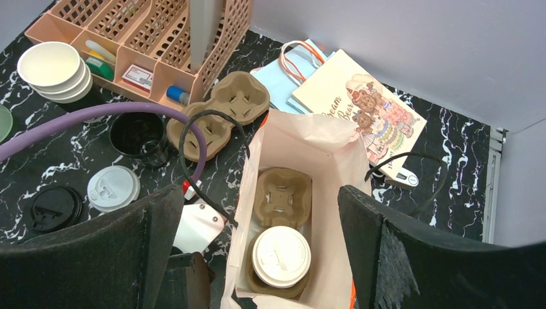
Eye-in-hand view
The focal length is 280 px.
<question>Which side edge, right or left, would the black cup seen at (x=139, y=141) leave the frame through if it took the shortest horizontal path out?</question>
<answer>left</answer>
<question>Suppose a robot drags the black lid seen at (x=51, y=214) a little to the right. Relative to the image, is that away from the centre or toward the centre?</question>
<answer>toward the centre</answer>
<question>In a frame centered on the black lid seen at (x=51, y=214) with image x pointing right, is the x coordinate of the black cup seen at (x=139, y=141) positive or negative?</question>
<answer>positive</answer>
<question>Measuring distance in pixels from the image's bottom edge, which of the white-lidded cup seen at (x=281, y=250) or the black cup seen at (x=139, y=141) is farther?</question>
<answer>the black cup</answer>
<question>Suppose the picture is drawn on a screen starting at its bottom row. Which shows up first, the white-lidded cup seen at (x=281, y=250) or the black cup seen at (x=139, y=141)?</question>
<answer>the white-lidded cup</answer>
